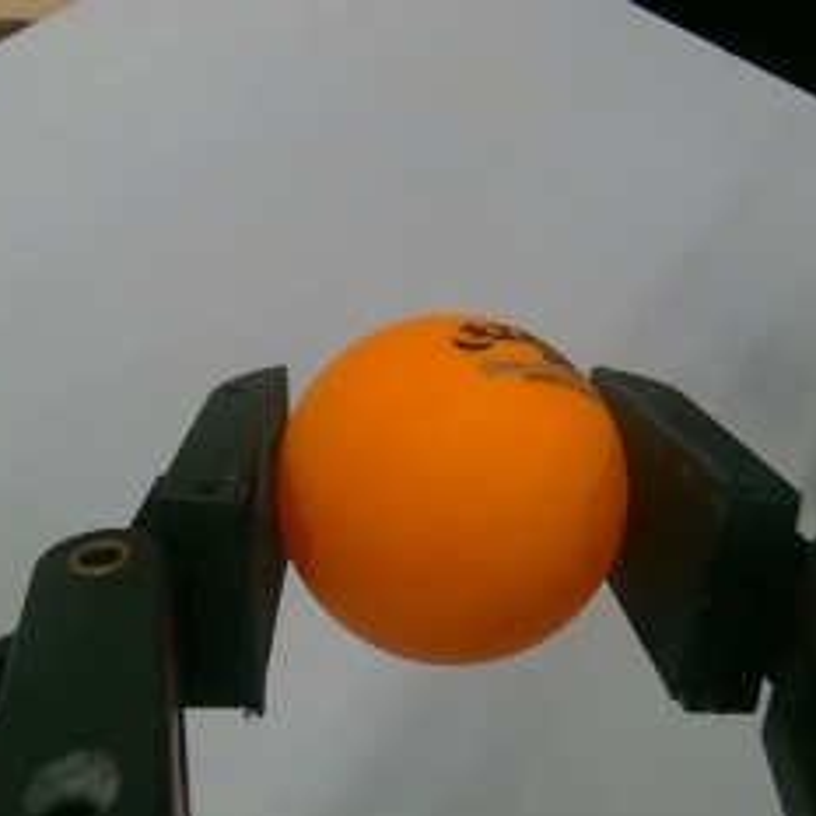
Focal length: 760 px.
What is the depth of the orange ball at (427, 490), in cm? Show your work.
Physical span ≈ 4.0 cm
Endpoints: (278, 490), (625, 490)
Apparent span = 625 - 278 = 347 px
Distance from the camera = focal length × physical span / apparent span = 760 × 4.0 / 347 = 8.8 cm
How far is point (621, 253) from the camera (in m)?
0.317
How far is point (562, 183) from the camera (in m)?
0.334
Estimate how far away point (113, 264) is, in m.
0.277
